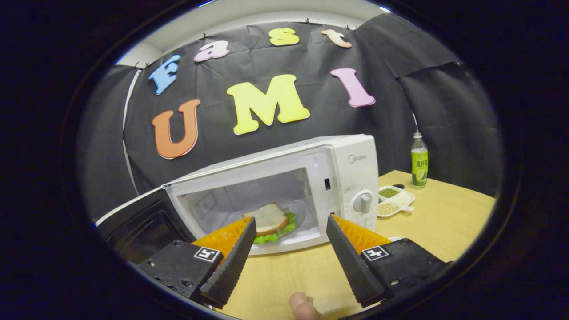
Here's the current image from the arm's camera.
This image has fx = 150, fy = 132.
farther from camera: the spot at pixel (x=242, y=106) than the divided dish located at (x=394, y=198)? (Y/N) Y
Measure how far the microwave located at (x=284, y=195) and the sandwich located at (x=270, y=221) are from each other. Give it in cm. roughly 19.3 centimetres
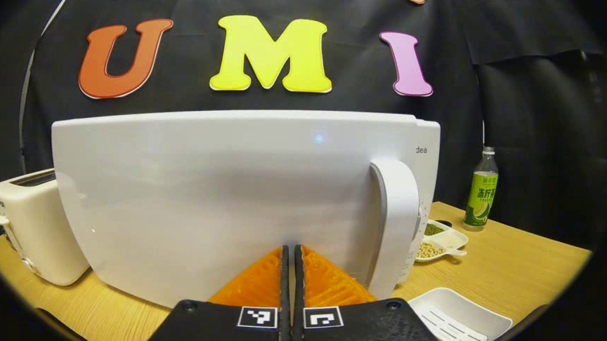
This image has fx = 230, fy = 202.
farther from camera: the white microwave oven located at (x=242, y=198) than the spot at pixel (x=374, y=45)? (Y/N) N
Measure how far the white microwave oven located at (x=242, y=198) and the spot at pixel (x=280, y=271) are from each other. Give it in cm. roughly 5.9 centimetres
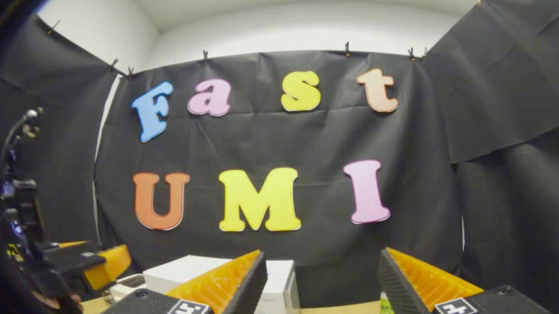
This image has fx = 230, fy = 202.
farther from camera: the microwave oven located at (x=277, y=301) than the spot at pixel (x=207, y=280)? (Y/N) Y
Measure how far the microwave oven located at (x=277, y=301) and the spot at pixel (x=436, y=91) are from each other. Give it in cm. roughly 124.1 centimetres
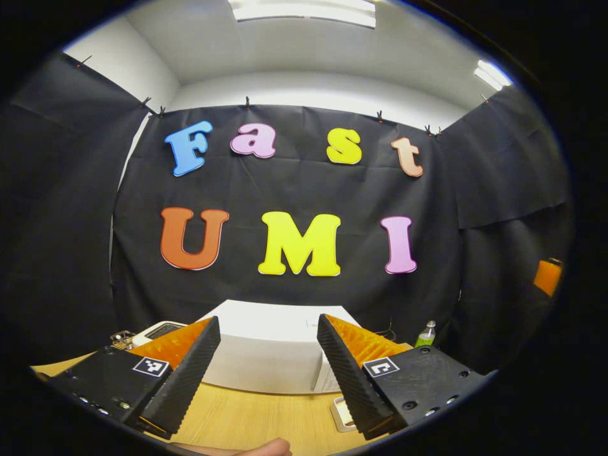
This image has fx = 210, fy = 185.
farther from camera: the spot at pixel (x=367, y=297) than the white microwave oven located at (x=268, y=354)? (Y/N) Y
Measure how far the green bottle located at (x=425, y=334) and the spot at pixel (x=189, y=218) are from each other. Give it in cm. roughly 100.3 centimetres
